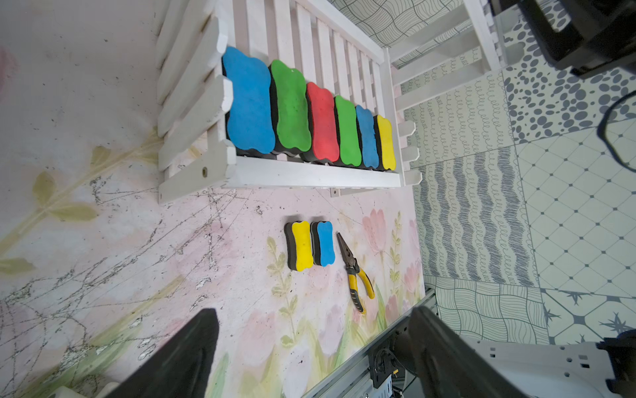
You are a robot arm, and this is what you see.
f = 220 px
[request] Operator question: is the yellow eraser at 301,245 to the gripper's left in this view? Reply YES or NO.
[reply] YES
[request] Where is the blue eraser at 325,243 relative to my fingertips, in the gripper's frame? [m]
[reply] right by 0.019 meters; down by 0.158 meters; forward by 0.247 meters
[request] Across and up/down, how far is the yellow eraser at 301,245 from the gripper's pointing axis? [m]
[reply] left by 0.019 meters; down by 0.137 meters
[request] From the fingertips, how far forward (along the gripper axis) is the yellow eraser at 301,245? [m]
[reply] roughly 0.215 meters
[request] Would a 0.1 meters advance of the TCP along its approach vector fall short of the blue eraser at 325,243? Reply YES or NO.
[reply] YES
